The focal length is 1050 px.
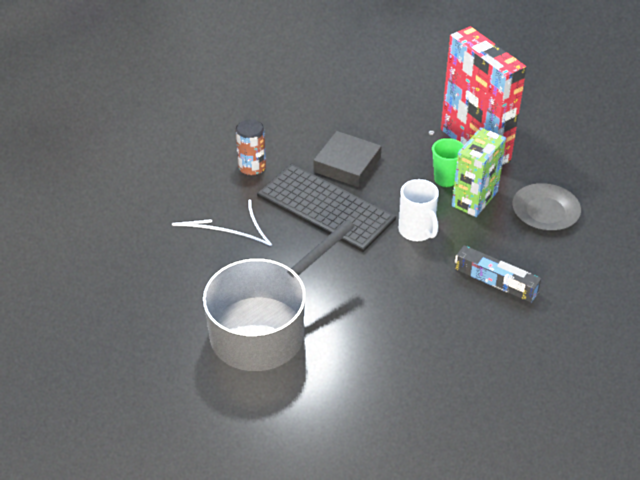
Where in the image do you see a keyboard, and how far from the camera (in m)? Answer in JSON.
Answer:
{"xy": [326, 206], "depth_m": 2.392}

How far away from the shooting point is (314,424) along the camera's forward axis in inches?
78.60

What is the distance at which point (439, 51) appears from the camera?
284.0 cm

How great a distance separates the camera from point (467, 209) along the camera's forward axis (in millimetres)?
2392

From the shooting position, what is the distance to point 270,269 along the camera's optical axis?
2152 mm

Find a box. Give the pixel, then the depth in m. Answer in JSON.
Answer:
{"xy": [481, 90], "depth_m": 2.398}

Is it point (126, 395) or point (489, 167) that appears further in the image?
point (489, 167)

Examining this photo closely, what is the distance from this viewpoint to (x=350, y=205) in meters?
2.39

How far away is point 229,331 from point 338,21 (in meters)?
1.24

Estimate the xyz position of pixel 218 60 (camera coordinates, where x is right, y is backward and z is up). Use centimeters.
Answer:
(-27.2, -281.5, 48.0)

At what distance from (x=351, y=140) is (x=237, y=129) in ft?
0.93

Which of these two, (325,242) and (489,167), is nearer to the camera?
(325,242)

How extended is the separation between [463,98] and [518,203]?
0.929 feet

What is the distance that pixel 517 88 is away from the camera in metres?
2.35

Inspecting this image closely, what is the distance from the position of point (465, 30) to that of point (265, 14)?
0.75 m

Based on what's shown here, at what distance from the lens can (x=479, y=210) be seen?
2.39 m

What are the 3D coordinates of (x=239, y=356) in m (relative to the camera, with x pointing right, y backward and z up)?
(-0.157, -2.057, -0.228)

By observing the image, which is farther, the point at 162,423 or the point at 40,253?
the point at 40,253

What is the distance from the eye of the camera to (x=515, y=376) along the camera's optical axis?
2.07m
